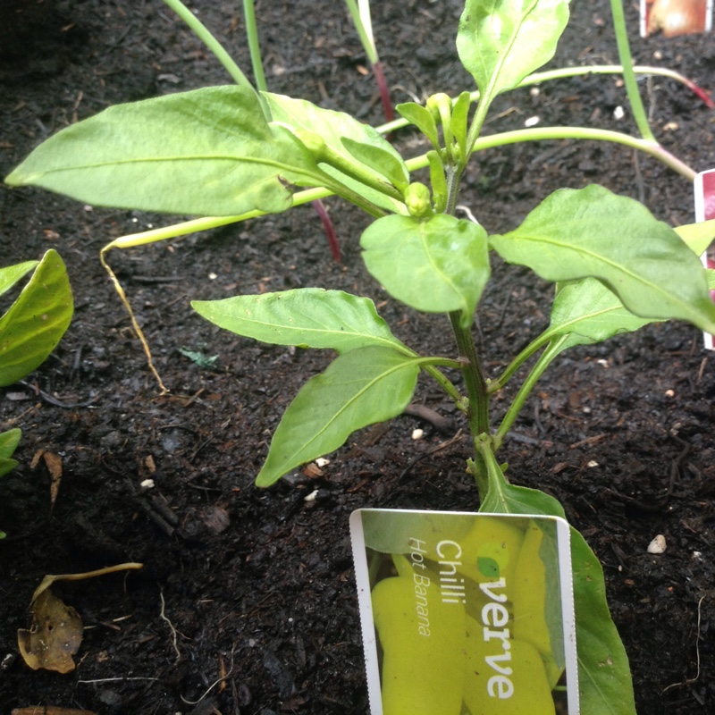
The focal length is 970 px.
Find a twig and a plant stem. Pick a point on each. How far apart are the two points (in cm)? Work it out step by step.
Twig: pixel (697, 653), depth ≈ 28.8 cm
Plant stem: pixel (472, 377), depth ≈ 27.3 cm
Difference in the image plane ≈ 10.7 cm
Depth difference = 28.8 - 27.3 = 1.5 cm
Total distance = sqrt(difference in the image plane^2 + depth difference^2) = sqrt(10.7^2 + 1.5^2) = 10.8 cm
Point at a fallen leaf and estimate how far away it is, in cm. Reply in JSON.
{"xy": [51, 635], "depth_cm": 30.1}
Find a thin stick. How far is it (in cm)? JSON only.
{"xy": [170, 626], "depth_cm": 30.7}
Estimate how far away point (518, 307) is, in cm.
41.0
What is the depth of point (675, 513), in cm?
32.0
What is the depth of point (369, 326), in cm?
28.8
